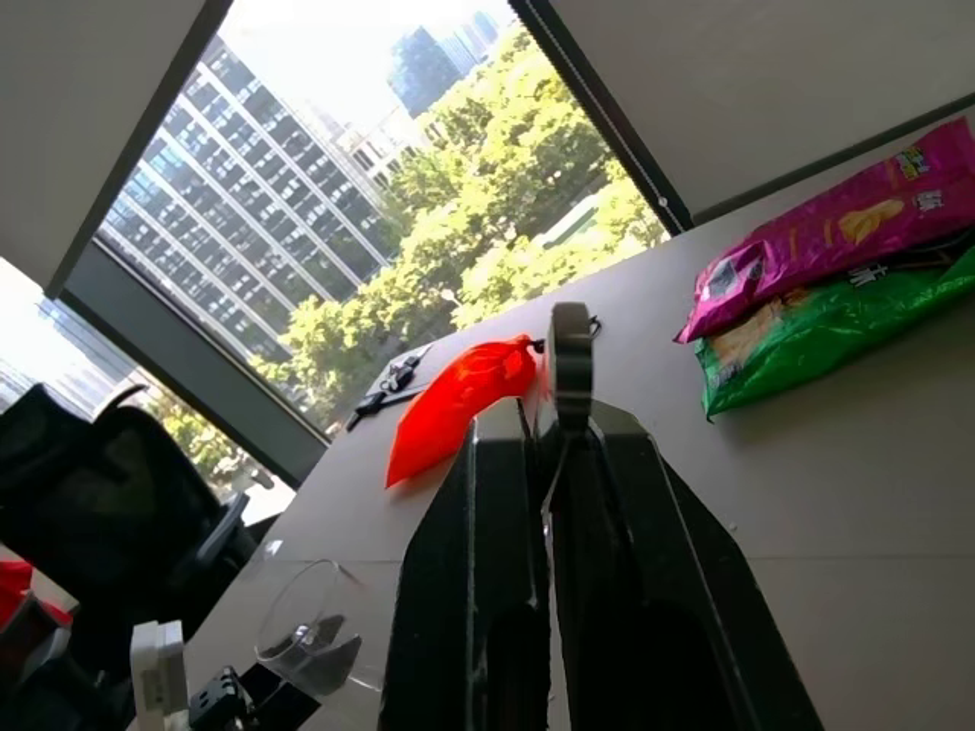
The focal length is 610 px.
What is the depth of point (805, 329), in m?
0.369
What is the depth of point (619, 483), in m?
0.070
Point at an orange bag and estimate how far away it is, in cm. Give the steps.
Location: (492, 372)
Edge pixels: (388, 463), (531, 340)
Apparent span = sqrt((531 - 388)^2 + (463 - 340)^2) = 189 px
True span ≈ 20.3 cm
Depth = focal length * true span / apparent span = 610 * 20.3 / 189 = 65.5 cm
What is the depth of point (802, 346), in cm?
37.0
